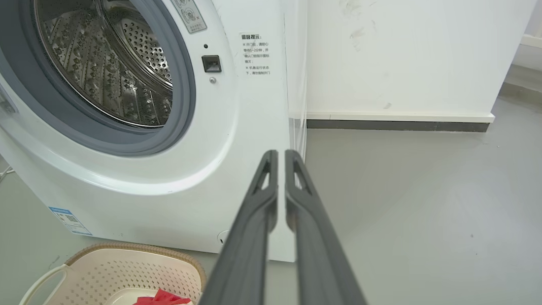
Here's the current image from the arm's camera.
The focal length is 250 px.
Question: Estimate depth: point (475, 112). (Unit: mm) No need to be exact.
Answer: 855 mm

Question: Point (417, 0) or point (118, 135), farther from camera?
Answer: Point (417, 0)

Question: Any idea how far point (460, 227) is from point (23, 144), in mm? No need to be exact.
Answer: 994 mm

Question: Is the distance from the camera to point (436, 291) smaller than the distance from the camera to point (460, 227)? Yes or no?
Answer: Yes

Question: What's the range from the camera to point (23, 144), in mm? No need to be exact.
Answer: 476 mm

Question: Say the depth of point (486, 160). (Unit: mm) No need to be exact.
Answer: 793 mm

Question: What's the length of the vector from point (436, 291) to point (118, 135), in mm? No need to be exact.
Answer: 722 mm

